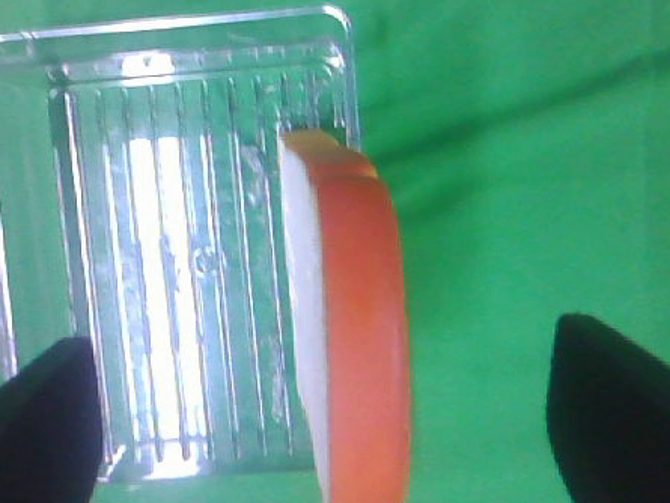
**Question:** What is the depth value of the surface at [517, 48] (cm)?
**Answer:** The camera is 29.6 centimetres from the surface at [517, 48].

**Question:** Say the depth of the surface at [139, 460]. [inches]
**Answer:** Around 13.0 inches.

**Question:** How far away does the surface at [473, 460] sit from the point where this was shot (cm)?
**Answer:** Its depth is about 32.8 centimetres.

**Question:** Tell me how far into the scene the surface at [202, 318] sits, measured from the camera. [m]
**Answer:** The camera is 0.320 metres from the surface at [202, 318].

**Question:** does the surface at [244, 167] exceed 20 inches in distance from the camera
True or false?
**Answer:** false

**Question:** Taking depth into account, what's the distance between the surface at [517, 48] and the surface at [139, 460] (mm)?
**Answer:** 233 millimetres or so.

